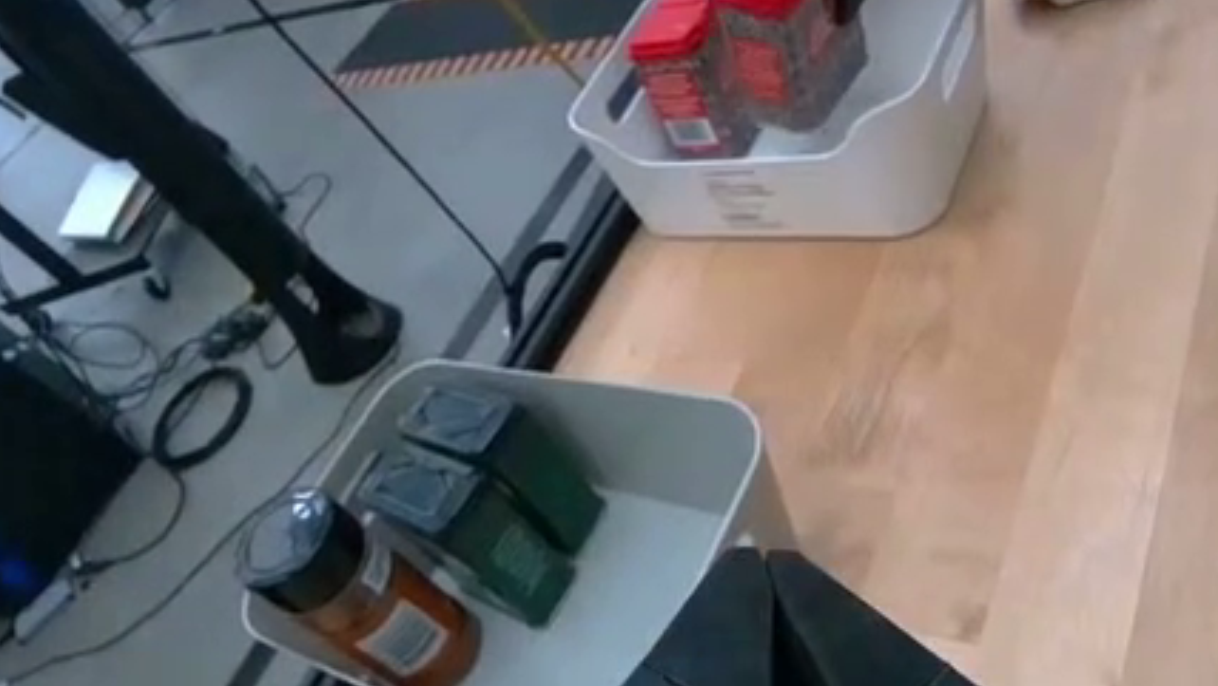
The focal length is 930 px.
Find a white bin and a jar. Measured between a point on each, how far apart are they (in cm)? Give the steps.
White bin: pixel (855, 177), depth ~ 42.7 cm
Jar: pixel (317, 565), depth ~ 32.9 cm
Difference across the image ~ 27.0 cm
Depth difference = 42.7 - 32.9 = 9.8 cm
Straight-line distance = sqrt(difference across the image**2 + depth difference**2) = sqrt(27.0**2 + 9.8**2) = 28.7 cm
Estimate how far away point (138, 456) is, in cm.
223.1
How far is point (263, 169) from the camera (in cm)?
294.9
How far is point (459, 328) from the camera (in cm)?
201.0
